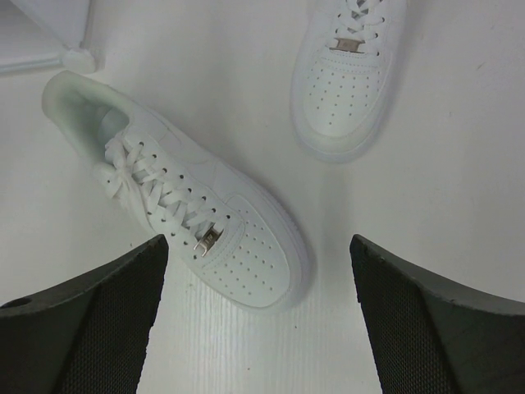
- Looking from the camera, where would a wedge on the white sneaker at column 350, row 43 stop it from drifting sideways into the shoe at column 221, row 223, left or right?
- left
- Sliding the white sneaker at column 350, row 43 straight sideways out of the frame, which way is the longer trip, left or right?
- left
